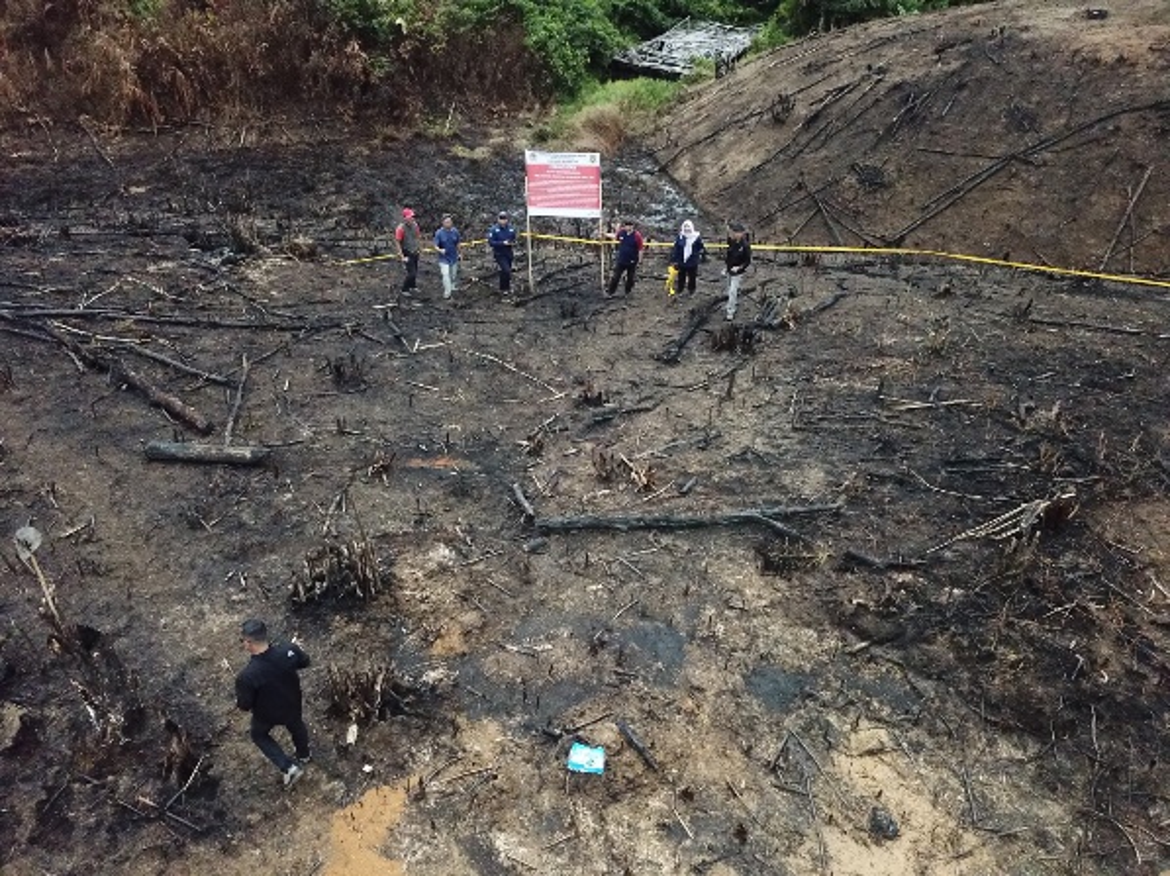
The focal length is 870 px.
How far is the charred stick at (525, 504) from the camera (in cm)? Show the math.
Endpoints: (512, 483), (534, 520)
Real span ≈ 45.5 cm
Apparent span = √((534 − 512)² + (520 − 483)²) = 43 px
Depth = focal length × real span / apparent span = 870 × 45.5 / 43 = 920.6 cm
